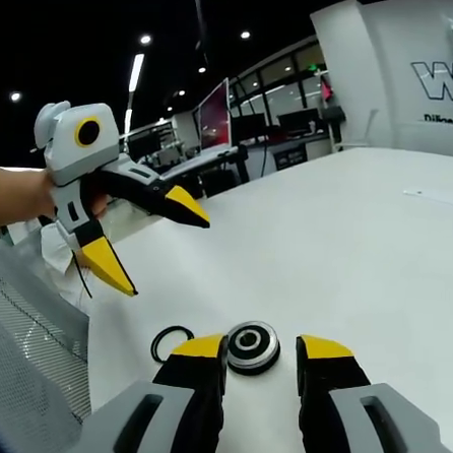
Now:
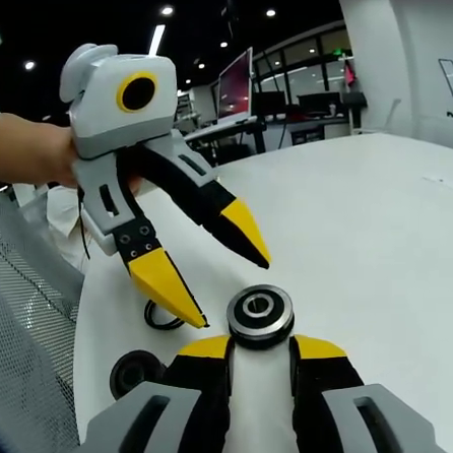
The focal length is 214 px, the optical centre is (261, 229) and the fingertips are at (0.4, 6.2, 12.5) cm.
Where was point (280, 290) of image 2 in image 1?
[266, 325]
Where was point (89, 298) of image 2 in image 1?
[96, 337]
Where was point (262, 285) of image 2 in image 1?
[251, 322]
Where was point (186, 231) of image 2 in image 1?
[172, 263]
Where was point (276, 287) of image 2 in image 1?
[263, 323]
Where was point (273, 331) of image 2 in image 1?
[262, 360]
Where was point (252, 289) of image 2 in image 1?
[242, 326]
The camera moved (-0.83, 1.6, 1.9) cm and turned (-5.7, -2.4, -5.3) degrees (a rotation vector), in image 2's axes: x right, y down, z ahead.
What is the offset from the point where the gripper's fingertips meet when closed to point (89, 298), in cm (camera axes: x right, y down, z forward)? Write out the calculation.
Match in image 1: (96, 337)
Lens distortion: too large to triangulate
Estimated depth: about 17.3 cm
Right of the camera: about -19.2 cm
Down from the camera: about 7.7 cm
From the fingertips = (right, down, depth) - fingertips = (-19.2, 7.7, 17.3) - (0.4, 6.2, 12.5) = (-19.6, 1.5, 4.8) cm
If I closed now, would that point be between the fingertips? no
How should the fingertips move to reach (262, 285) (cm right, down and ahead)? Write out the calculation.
Match in image 1: (251, 322)
Lens distortion: too large to triangulate
Estimated depth: about 14.1 cm
Right of the camera = (x - centre x) * depth / focal length = (262 - 261) * 14.1 / 214 = 0.1 cm
Down from the camera = (y - centre y) * depth / focal length = (285 - 229) * 14.1 / 214 = 3.7 cm
From the fingertips = (right, down, depth) - fingertips = (0.1, 3.7, 14.1) - (0.4, 6.2, 12.5) = (-0.3, -2.5, 1.6) cm
If I closed now, would that point be between the fingertips? no
